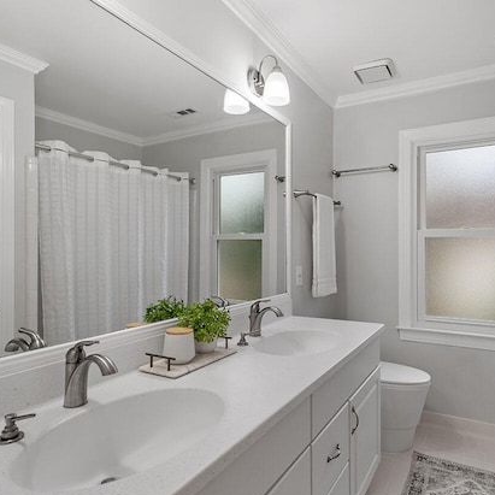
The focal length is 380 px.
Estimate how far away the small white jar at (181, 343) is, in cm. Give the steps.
Edges: (178, 326), (178, 364)
Real size ≈ 12.3 cm
Size in the image = 364 − 326 = 38 px
Distance = focal length × real size ÷ size in the image = 380 × 12.3 ÷ 38 = 123.0 cm
